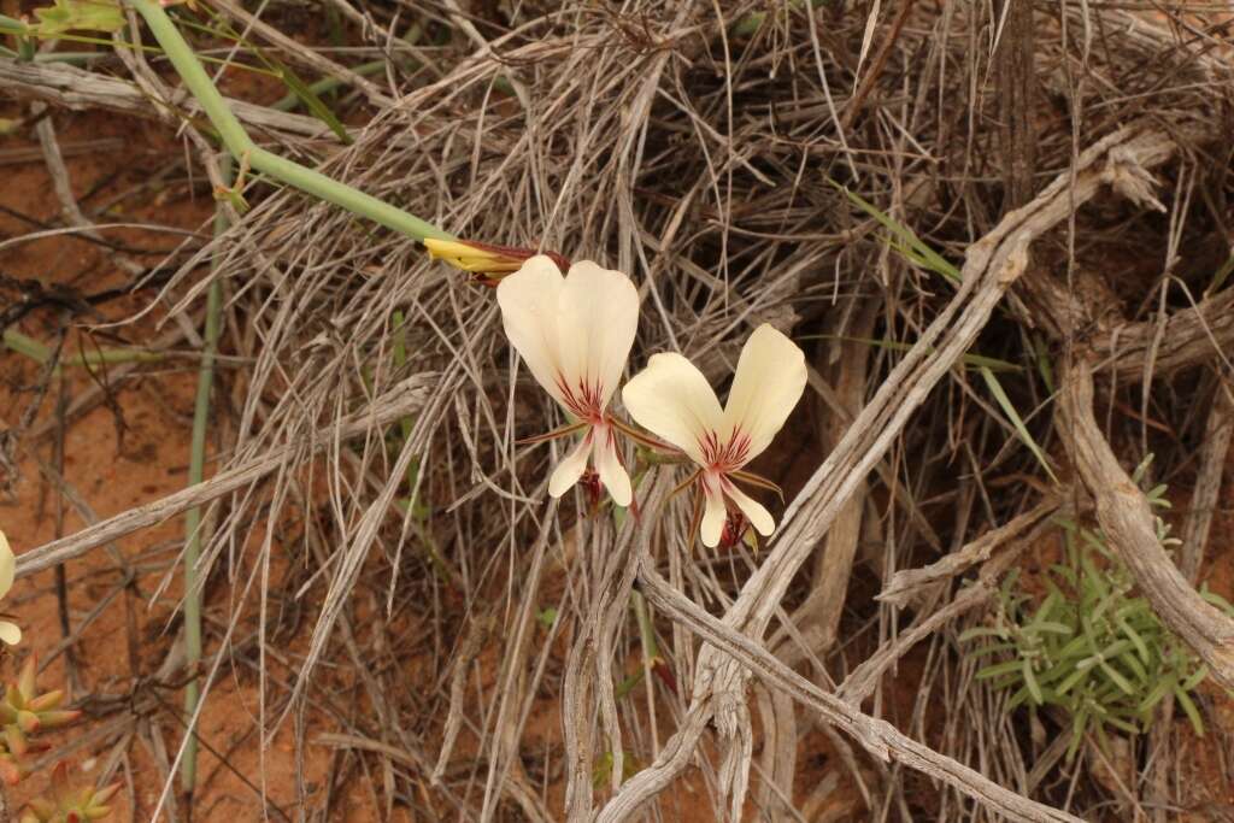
Is the green grass blade at <1016, 419> nearer to the point the photo was taken from than the white flower at <576, 356>? Reply YES or NO. -> NO
Is the dried stick at <228, 478> nearer to the point the photo was taken from than the cream petal at <534, 317>? Reply YES or NO. -> NO
Is the spot at pixel <34, 500> nearer to the point the photo was taken from than the spot at pixel <1110, 622>? Reply YES or NO. -> NO
Tell me the distance from the viewpoint to the spot at pixel <775, 84>. -> The camera sees the spot at pixel <775, 84> at a depth of 489 millimetres.
